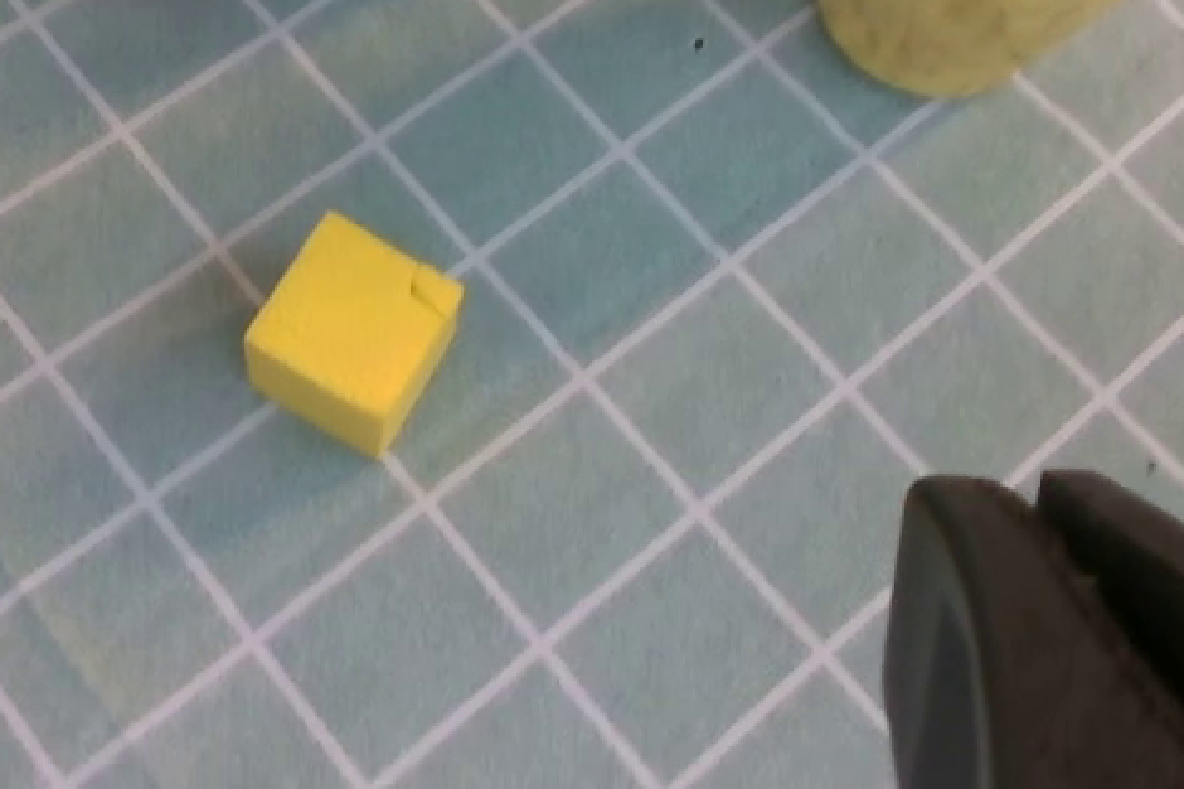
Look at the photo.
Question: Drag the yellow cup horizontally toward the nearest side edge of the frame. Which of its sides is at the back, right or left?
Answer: Left.

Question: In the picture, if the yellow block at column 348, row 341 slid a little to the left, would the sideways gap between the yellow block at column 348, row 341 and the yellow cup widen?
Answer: Yes.

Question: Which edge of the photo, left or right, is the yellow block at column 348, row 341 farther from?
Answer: Right.

